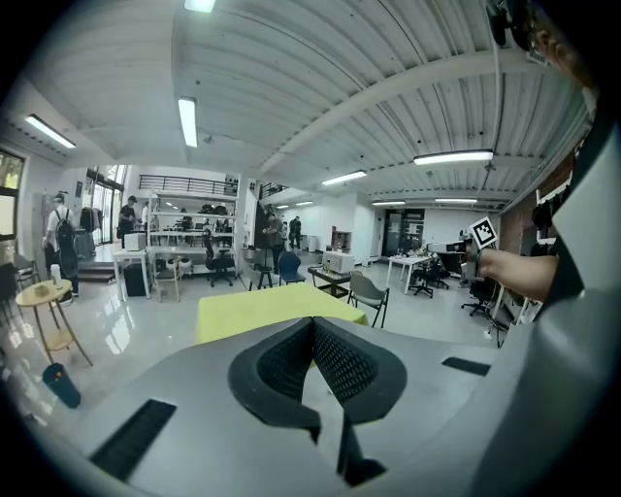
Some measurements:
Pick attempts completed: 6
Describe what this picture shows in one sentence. A fisheye view from a gripper shows a bright, open workspace with a yellow-green covered table, desks, chairs, shelves and several people in the background.
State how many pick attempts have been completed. 6 pick attempts
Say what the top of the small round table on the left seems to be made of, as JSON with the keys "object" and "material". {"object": "small round table top", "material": "wood"}
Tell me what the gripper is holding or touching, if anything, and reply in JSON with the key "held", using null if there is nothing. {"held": null}
In terms of distance from the camera, does the tablecloth at (x=253, y=309) exceed the point at (x=386, y=166)? Answer yes or no. No.
